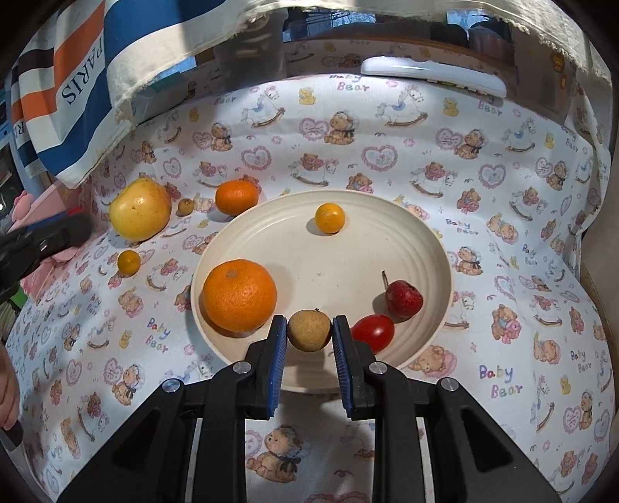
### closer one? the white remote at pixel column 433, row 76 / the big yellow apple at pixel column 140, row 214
The white remote is nearer the lens.

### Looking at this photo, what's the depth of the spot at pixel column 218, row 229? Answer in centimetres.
It's roughly 25.7 centimetres from the lens.

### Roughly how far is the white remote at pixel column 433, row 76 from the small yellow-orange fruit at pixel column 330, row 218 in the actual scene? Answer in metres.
Just about 0.166 metres.

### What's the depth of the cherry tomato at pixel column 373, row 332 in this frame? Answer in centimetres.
Roughly 12.6 centimetres from the viewpoint.

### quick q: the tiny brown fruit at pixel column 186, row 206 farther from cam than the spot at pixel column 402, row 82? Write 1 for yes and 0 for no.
1

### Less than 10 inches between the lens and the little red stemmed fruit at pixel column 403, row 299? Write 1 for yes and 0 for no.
1

